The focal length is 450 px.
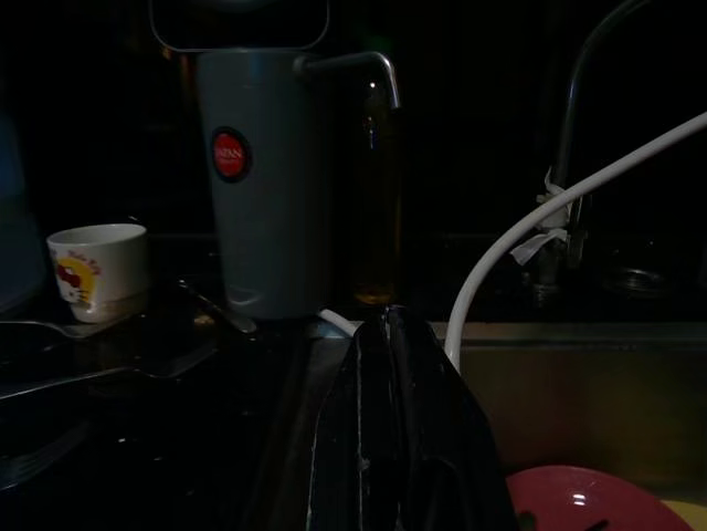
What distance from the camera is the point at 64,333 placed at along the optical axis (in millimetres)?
406

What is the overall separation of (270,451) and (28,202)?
39.3 centimetres

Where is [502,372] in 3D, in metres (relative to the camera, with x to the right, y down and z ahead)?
(0.150, 0.114, 0.450)

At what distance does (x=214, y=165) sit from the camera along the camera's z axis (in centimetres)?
39.8

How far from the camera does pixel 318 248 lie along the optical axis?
1.423 ft

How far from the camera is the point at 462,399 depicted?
75mm

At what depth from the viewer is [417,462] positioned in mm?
63

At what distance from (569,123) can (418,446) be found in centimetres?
44.7

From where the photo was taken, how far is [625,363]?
17.41 inches

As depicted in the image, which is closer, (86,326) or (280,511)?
(280,511)

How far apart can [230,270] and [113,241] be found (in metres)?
0.11

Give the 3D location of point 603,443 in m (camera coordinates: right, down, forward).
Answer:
(0.263, 0.193, 0.467)

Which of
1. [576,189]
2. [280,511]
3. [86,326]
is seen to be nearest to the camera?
[280,511]

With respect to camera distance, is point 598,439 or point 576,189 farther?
point 598,439

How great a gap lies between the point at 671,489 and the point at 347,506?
570 mm

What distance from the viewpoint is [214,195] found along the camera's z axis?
0.42m

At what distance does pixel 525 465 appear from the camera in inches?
18.84

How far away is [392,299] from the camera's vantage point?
1.604 ft

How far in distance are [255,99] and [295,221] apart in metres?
0.11

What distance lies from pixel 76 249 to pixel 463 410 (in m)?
0.42

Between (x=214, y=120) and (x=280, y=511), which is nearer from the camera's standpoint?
(x=280, y=511)

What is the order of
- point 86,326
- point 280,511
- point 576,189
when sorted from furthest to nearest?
point 86,326, point 576,189, point 280,511

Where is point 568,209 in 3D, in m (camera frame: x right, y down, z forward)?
(0.206, -0.046, 0.428)
